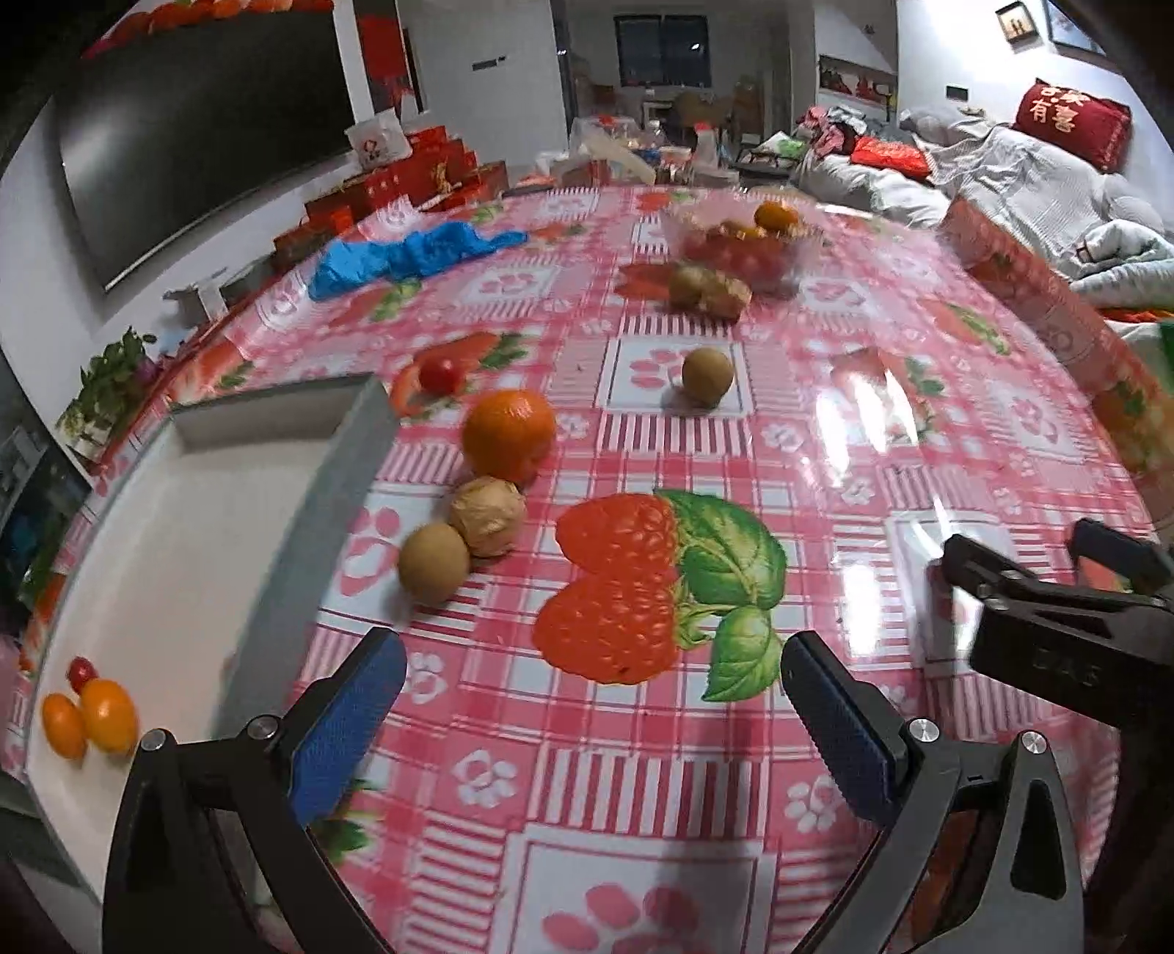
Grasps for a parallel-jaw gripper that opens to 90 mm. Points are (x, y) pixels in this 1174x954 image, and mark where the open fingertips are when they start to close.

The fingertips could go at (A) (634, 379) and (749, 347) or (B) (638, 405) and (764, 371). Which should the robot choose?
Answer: B

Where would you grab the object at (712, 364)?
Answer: [[659, 384], [754, 395]]

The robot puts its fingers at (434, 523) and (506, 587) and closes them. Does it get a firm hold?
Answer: Yes

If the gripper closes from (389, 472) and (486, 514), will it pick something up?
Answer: No

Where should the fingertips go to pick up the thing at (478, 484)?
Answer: [[419, 522], [534, 587]]

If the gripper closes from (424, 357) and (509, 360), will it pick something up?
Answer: No

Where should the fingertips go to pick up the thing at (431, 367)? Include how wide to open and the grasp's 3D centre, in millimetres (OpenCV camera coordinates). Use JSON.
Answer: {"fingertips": [[395, 387], [497, 376]], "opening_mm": 63, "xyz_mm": [-81, -66, 234]}

